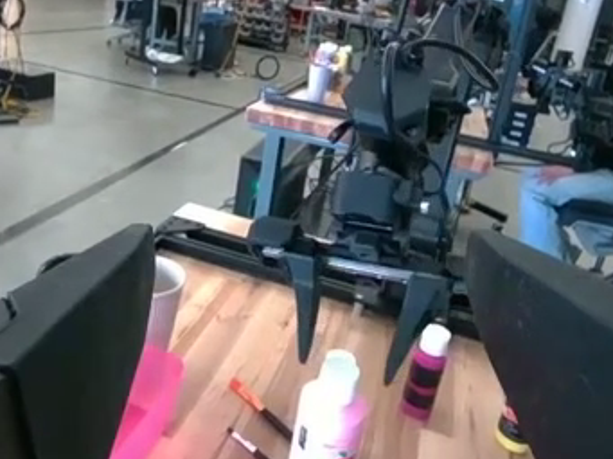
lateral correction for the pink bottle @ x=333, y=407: right
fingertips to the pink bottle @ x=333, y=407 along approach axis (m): 0.24
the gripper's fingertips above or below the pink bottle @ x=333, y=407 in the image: above
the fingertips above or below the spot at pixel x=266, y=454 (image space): above
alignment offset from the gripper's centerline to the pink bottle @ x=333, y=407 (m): right by 0.04 / down by 0.25
